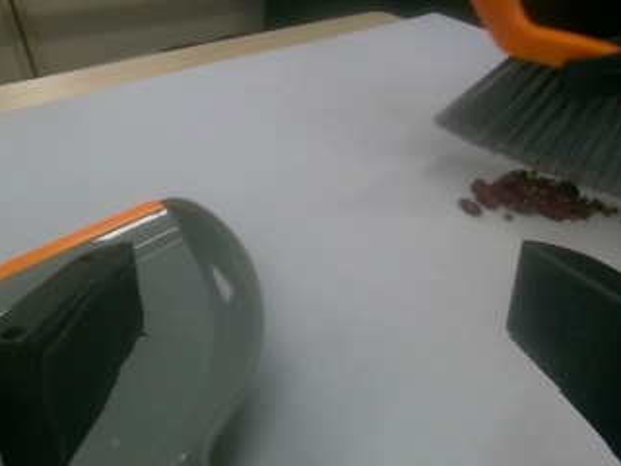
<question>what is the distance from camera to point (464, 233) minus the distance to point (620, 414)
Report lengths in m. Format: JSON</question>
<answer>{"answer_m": 0.194}</answer>
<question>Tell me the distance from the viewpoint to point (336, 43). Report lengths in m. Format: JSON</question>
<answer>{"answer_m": 0.495}</answer>
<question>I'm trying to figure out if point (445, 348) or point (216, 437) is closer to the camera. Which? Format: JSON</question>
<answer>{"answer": "point (216, 437)"}</answer>
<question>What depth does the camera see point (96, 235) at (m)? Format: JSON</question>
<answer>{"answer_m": 0.219}</answer>
